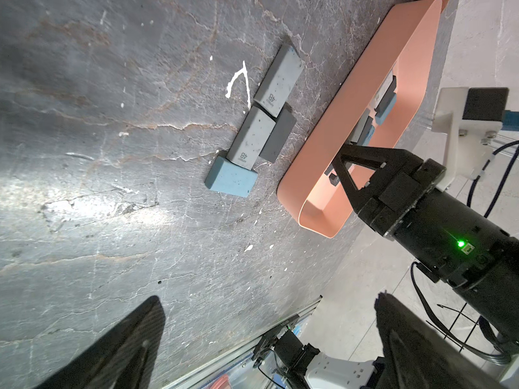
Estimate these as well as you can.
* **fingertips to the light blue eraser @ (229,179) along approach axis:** 9.7 cm
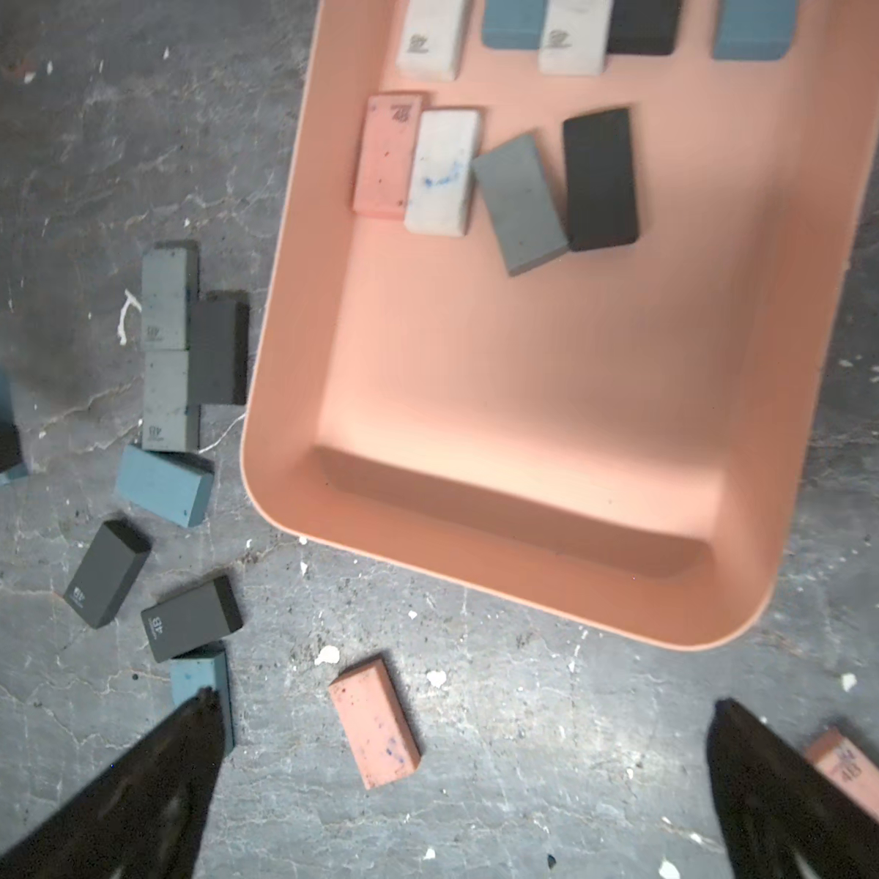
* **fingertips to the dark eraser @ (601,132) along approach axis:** 15.2 cm
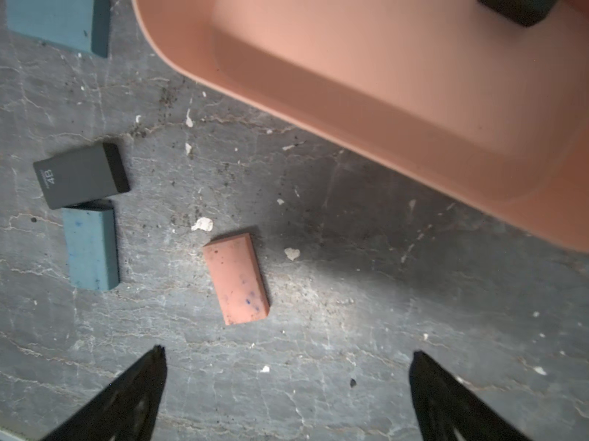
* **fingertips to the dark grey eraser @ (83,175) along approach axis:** 6.5 cm
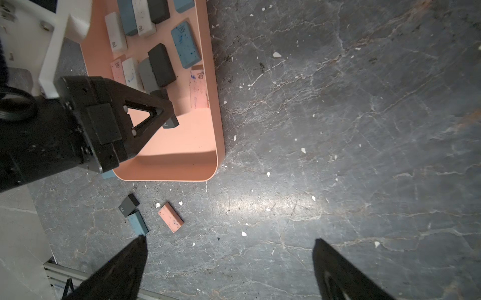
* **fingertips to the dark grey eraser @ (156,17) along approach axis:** 20.5 cm
